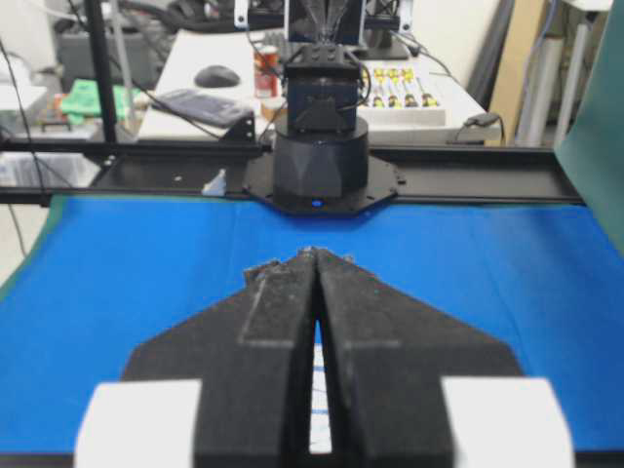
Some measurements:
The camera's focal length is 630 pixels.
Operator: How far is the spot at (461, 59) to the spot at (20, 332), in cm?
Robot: I get 274.3 centimetres.
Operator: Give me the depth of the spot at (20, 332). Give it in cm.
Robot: Close to 57.2 centimetres.
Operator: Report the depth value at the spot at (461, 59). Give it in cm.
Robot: It's about 295.8 centimetres away.
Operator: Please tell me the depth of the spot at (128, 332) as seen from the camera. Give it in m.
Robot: 0.574 metres from the camera.
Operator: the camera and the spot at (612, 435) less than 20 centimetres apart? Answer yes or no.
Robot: No
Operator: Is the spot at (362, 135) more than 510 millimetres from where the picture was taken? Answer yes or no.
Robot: Yes
